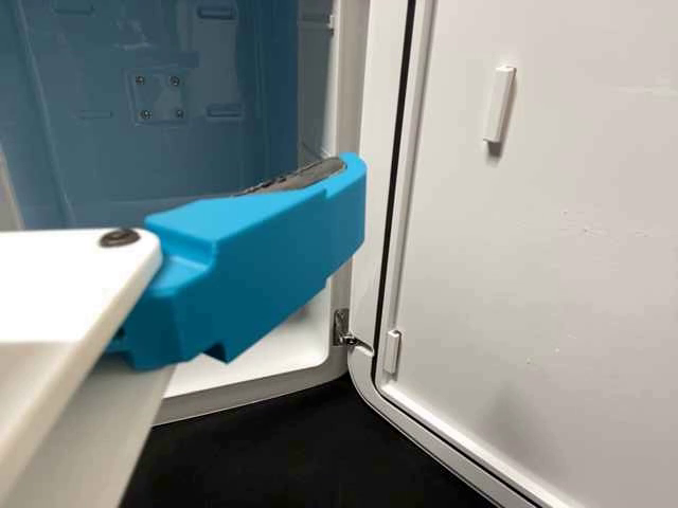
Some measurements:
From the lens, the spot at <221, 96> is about 18 in away.
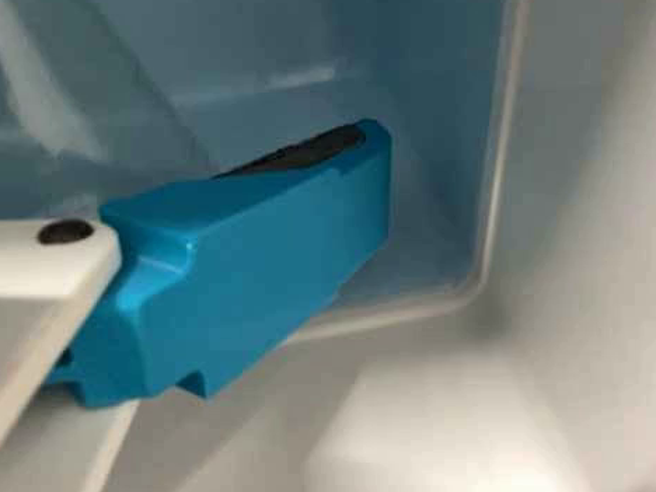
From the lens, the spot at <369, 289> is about 7 in away.
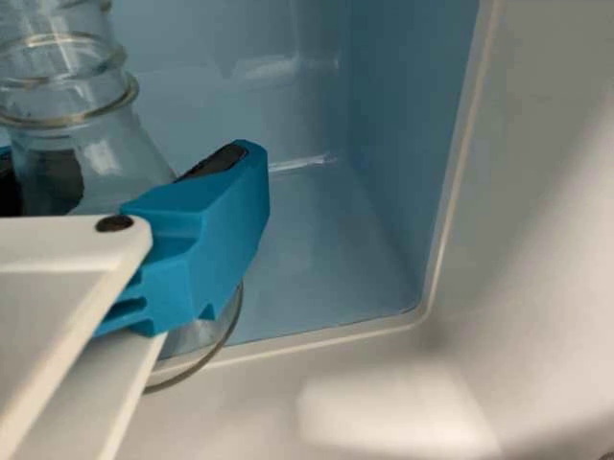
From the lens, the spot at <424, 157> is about 6 in away.
